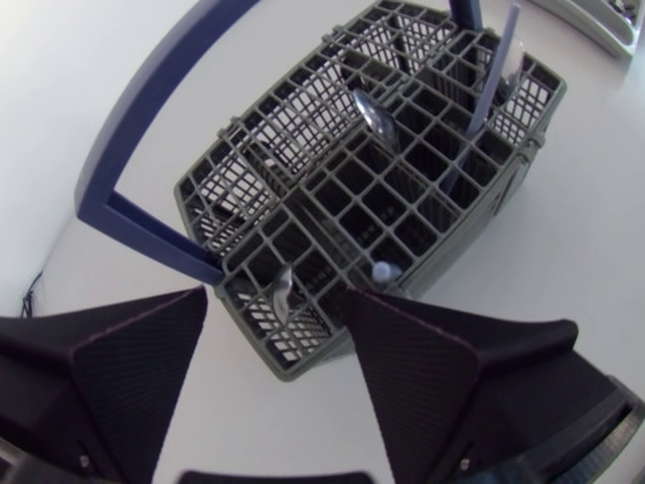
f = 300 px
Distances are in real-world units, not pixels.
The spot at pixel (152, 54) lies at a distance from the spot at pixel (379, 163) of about 4.3 in.
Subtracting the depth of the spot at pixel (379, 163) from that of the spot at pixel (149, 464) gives -3.4 in.
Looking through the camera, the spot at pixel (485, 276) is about 8.5 in away.
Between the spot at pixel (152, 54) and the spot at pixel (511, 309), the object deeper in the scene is the spot at pixel (511, 309).
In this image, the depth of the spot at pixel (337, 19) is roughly 13.8 in.
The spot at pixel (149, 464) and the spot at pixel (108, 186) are 3.4 in apart.
